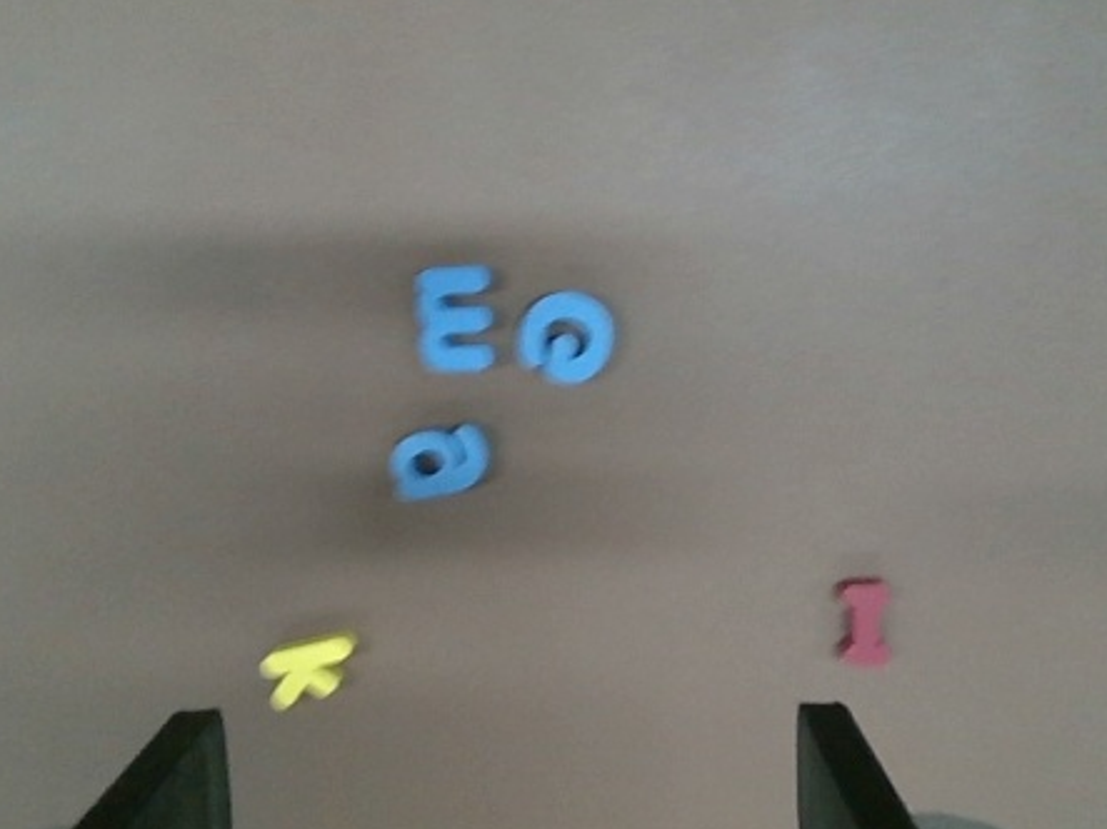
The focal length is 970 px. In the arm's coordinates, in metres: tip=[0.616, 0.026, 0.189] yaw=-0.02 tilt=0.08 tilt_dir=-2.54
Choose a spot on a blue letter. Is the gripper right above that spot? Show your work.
Blue letter: pixel (441, 320)
Going straight down, the gripper lands at: (576, 448)
Gap right in the image ≈ -0.047 m
Gap up in the image ≈ 0.047 m
Image right, in the arm's axes = (cos(yaw), sin(yaw)) = (cos(-0.02), sin(-0.02)) = (1.000, -0.020)
Image up, in the arm's axes = (-sin(yaw), cos(yaw)) = (0.020, 1.000)
Move = gap right × image right + gap up × image up = -0.047 × (1.000, -0.020) + 0.047 × (0.020, 1.000) = (-0.046, 0.048) m
Goal = tip + move = (0.616, 0.026) + (-0.046, 0.048) = (0.570, 0.074) m
Distance to move = √((-0.046)² + 0.048²) = 0.066 m
Lined up (within 0.02 m)? 0.066 ≥ 0.02, so no
